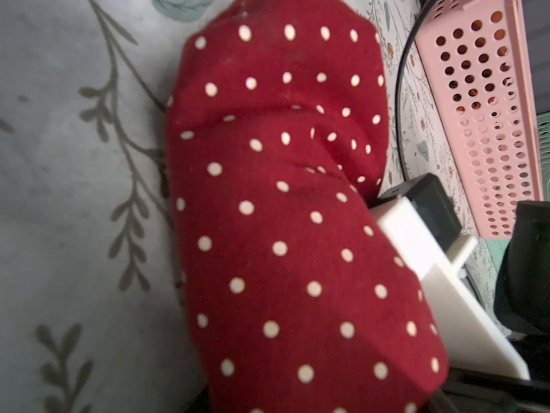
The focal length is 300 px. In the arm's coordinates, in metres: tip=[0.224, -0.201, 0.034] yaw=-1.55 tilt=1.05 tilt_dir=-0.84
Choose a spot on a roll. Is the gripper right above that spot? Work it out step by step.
Roll: at (281, 188)
Spot straight below the gripper: (258, 374)
Error right in the image ≈ -0.024 m (measured in the arm's xy plane; from this camera angle, the point appears right of the landing spot)
Error up in the image ≈ 0.057 m
Image right, in the arm's axes = (cos(yaw), sin(yaw)) = (cos(-1.55), sin(-1.55)) = (0.021, -1.000)
Image up, in the arm's axes = (-sin(yaw), cos(yaw)) = (1.000, 0.021)
Move = error right × image right + error up × image up = -0.024 × (0.021, -1.000) + 0.057 × (1.000, 0.021) = (0.056, 0.025) m
Target = tip + move = (0.224, -0.201) + (0.056, 0.025) = (0.280, -0.176) m
Distance to move = √(0.056² + 0.025²) = 0.061 m
Lined up (within 0.02 m)? 0.061 ≥ 0.02, so no
